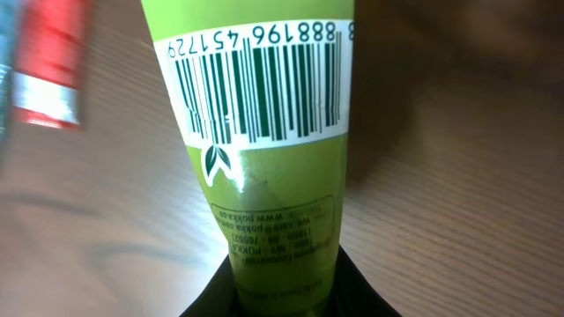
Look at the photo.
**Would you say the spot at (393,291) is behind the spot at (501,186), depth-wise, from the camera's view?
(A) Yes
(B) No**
(A) Yes

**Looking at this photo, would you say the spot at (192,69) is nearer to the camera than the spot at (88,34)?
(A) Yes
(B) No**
(A) Yes

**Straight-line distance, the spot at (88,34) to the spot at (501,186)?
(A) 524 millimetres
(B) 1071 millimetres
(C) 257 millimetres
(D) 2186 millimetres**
(C) 257 millimetres

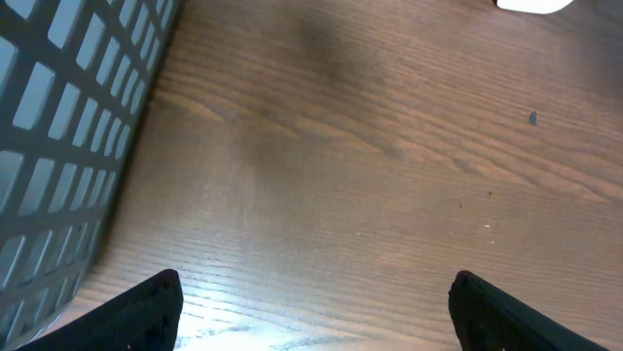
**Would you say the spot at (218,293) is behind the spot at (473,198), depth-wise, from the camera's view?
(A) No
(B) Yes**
(A) No

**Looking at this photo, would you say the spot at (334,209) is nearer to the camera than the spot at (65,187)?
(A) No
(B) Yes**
(A) No

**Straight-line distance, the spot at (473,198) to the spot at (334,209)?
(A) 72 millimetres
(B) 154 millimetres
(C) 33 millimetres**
(B) 154 millimetres

